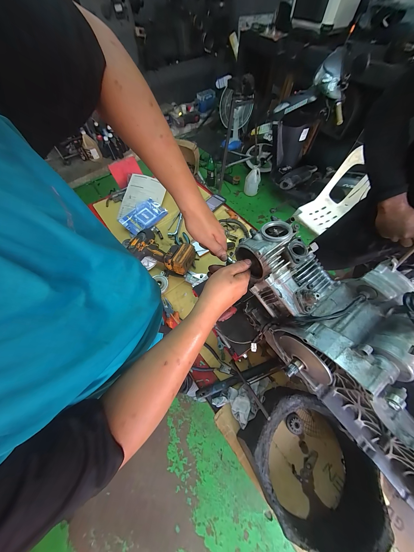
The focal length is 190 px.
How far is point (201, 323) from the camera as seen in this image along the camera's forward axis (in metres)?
0.318

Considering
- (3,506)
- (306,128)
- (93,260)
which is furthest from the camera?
(306,128)

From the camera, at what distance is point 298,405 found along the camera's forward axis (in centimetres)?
44.1

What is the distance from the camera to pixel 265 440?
15.88 inches

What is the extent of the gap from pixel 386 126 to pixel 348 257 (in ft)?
3.450

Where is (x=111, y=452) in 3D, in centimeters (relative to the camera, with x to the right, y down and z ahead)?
(-11.5, 21.3, 22.2)

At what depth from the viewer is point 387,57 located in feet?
4.081

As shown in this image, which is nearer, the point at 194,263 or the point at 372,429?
the point at 372,429

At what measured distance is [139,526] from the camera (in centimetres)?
86.7

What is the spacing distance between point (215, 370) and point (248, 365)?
105 millimetres

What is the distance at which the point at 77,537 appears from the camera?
85.5cm

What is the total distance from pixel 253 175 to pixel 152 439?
2.266 metres

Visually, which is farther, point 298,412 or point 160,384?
point 298,412

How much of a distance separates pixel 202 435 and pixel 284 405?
862 millimetres

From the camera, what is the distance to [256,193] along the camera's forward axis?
207.1 cm

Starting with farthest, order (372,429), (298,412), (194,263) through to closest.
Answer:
1. (194,263)
2. (298,412)
3. (372,429)

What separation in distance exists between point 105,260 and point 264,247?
26.5 centimetres

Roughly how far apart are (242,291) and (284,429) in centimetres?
45.4

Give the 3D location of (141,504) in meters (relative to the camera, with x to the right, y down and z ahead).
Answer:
(-0.320, 1.111, 0.898)

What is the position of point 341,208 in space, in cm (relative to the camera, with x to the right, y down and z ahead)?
(99.3, -49.7, 136.6)

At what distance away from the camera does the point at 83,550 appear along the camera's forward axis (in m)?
0.835

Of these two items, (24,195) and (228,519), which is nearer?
(24,195)

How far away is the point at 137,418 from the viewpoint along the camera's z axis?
0.248 meters
